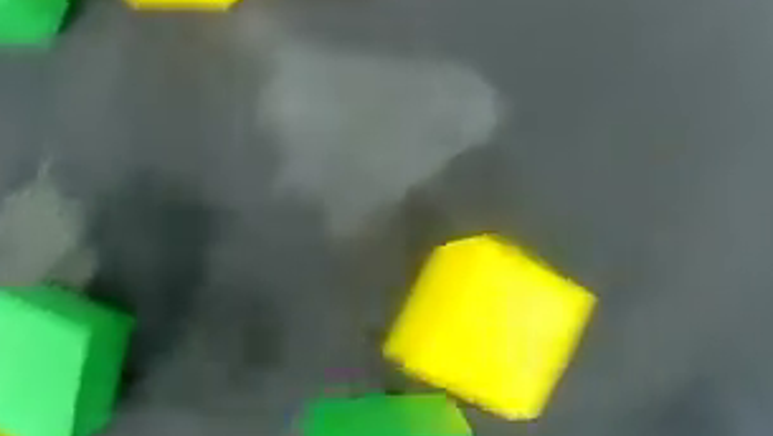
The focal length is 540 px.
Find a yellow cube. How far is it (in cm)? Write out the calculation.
Position in the image: (487, 330)
Edge pixels: (454, 394), (527, 254)
Size in pixels = √((527 - 454)² + (394 - 254)²) = 158 px
Physical size ≈ 3.1 cm
Distance = focal length · physical size / size in pixels = 540 · 3.1 / 158 = 10.6 cm
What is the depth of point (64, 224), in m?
0.12
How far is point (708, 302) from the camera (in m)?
0.15
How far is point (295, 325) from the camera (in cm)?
12.6
